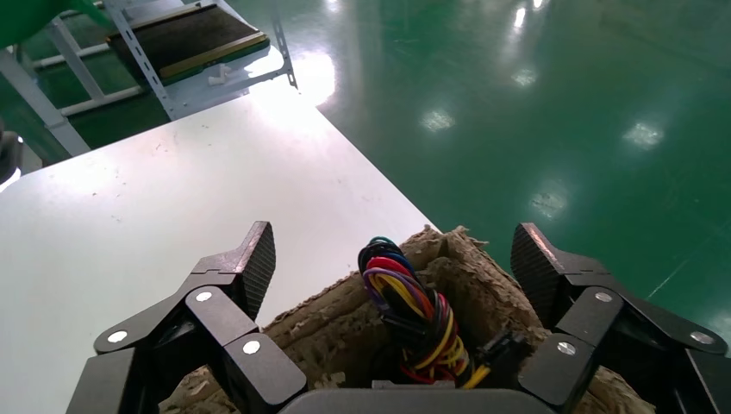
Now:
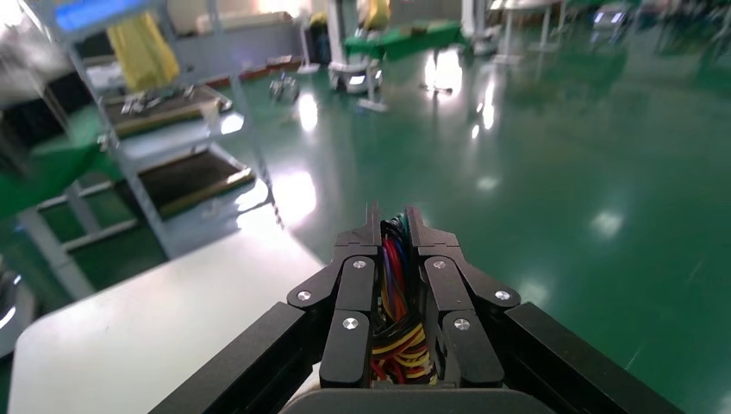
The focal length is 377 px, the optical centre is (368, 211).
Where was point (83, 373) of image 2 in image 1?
[70, 239]
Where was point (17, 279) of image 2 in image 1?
[20, 139]
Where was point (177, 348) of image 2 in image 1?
[174, 220]
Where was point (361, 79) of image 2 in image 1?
out of view
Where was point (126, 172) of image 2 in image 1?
[113, 15]
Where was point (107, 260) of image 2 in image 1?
[112, 128]
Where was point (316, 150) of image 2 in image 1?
[339, 20]
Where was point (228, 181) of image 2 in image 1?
[238, 42]
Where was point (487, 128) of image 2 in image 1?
[536, 10]
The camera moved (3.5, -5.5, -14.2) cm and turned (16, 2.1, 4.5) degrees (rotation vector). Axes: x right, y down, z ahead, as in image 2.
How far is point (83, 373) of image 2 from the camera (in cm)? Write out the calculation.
Same point in image 1: (70, 239)
Lens distortion: small
With the camera's turn undone = (70, 239) rotated by (-16, -2.1, -4.5) degrees = (31, 380)
Shift in x = 31 - 83 = -52 px
Pixels from centre = 31 - 368 = -337 px
Depth = (focal length · move right - pixels from centre · move ahead) / shift = (377 · 3.5 - (-337) · (-14.2)) / (-52) = (1319.5 - 4785.4) / (-52) = -3465.9 / (-52) = 66.7 cm
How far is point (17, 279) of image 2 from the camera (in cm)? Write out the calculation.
Same point in image 1: (20, 139)
Lens distortion: small
With the camera's turn undone = (20, 139) rotated by (-16, -2.1, -4.5) degrees = (-6, 273)
Shift in x = -6 - 17 = -23 px
Pixels from centre = -6 - 368 = -374 px
Depth = (focal length · move right - pixels from centre · move ahead) / shift = (377 · 3.5 - (-374) · (-14.2)) / (-23) = (1319.5 - 5310.8) / (-23) = -3991.3 / (-23) = 173.5 cm
